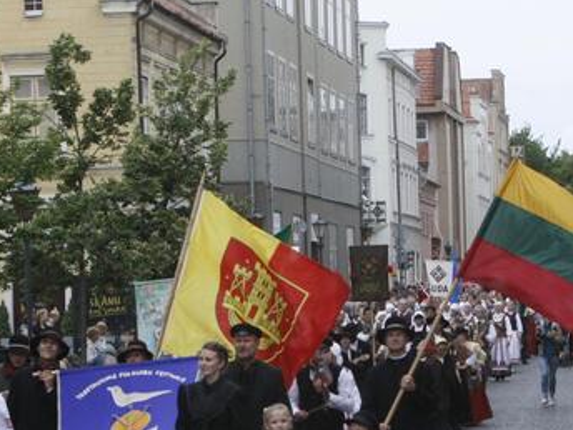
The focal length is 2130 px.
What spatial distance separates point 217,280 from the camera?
16.8 meters

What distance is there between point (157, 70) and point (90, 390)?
32.9 metres

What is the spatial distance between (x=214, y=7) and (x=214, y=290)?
124ft

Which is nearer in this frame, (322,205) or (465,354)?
(465,354)

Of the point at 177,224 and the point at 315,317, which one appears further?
the point at 177,224

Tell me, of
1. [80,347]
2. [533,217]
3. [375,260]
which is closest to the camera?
[533,217]

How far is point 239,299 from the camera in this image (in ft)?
54.8

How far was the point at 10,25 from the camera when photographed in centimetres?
4667

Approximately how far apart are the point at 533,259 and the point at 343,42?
56.3 meters

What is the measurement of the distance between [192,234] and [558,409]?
23.3 m

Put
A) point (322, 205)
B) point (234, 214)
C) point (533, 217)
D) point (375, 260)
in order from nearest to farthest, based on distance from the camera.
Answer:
1. point (533, 217)
2. point (234, 214)
3. point (375, 260)
4. point (322, 205)

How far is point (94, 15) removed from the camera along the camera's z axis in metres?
46.5

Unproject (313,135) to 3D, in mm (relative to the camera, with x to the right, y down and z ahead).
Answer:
(808, -2326, 62652)

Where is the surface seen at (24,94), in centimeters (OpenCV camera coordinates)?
(-567, -261, 4609)

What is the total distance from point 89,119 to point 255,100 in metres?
18.4

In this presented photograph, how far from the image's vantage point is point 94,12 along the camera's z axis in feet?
152

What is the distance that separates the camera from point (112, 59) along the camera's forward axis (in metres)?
46.4

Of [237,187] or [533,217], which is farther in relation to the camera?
[237,187]

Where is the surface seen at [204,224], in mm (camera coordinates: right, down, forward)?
(-655, 73, 16913)

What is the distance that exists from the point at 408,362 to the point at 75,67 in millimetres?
30939

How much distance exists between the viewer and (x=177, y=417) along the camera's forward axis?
1476 centimetres

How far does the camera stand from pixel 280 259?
1680 centimetres

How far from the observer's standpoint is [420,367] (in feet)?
55.0
